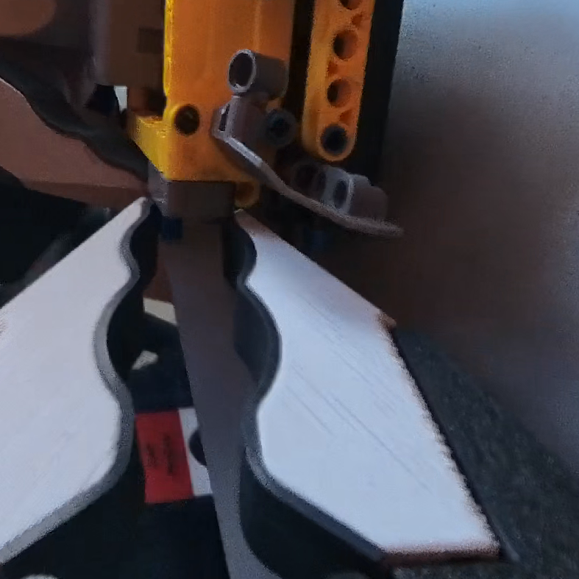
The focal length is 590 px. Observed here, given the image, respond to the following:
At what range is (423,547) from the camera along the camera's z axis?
0.224ft

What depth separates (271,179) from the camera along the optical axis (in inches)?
4.00

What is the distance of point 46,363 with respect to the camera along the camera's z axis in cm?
8.4

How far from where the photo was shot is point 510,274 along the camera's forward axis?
0.386 ft

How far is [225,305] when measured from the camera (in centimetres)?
20.4
